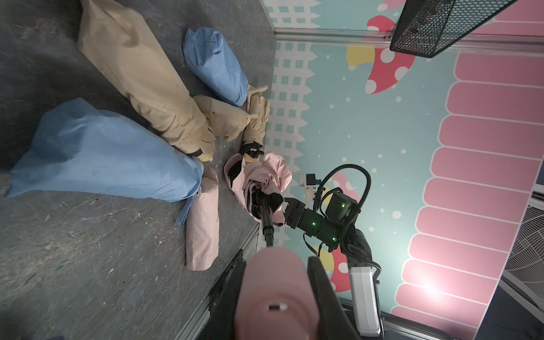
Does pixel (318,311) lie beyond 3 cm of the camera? yes
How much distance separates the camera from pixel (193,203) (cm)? 30.5
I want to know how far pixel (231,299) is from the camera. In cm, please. 6.8
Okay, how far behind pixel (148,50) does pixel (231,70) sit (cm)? 15.2
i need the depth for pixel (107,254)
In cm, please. 21.1
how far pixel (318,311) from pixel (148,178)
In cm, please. 19.0
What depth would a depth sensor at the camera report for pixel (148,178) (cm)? 18.9
